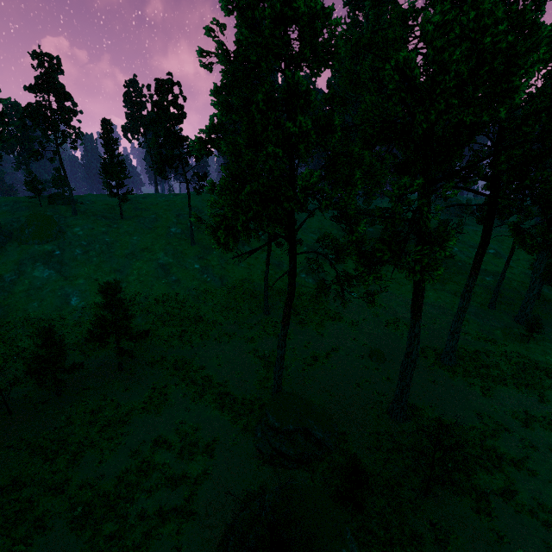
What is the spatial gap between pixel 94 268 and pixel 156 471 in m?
31.3

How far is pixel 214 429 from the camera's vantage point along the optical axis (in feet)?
67.6

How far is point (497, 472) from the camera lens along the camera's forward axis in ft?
57.7

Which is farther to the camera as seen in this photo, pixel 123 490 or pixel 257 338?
pixel 257 338

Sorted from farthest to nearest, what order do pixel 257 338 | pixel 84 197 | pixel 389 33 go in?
pixel 84 197, pixel 257 338, pixel 389 33

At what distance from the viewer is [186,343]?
30359mm

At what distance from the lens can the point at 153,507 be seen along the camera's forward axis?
15.8 metres

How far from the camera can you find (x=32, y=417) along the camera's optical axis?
64.5ft

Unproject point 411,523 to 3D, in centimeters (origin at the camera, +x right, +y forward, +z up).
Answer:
(735, 1494, -1342)

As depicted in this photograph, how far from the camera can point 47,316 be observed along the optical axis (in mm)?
31078

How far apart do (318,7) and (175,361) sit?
2810 centimetres

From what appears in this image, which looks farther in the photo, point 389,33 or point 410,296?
point 410,296

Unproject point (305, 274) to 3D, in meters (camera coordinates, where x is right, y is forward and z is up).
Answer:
(4.76, 44.19, 0.21)

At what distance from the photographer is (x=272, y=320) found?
108 feet

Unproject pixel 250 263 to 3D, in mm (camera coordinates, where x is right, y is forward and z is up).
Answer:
(-4267, 46281, 2097)

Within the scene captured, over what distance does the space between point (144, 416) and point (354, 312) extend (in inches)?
1021

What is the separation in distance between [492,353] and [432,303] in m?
10.2

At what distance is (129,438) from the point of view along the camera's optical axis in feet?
63.6

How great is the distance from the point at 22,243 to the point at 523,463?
192 feet

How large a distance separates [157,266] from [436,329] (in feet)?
127

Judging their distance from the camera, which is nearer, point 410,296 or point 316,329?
point 316,329

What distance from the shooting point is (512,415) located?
22.0 m

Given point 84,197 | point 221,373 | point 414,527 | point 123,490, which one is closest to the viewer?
point 414,527
